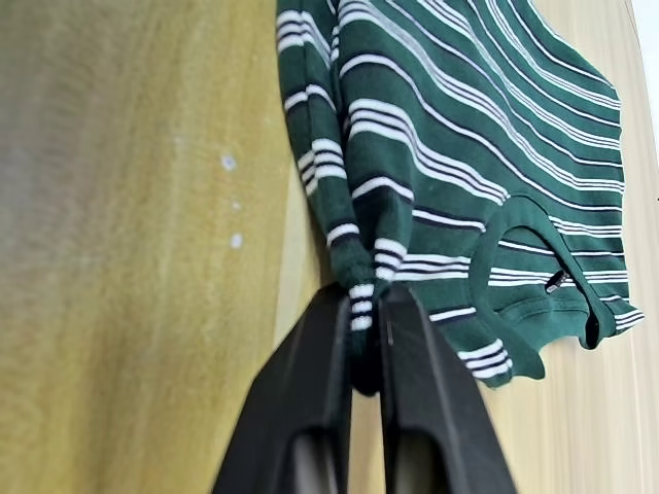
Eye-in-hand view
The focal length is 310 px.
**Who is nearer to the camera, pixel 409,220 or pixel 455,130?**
Pixel 409,220

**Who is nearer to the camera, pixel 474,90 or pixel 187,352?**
Pixel 187,352

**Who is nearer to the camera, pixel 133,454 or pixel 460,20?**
Pixel 133,454

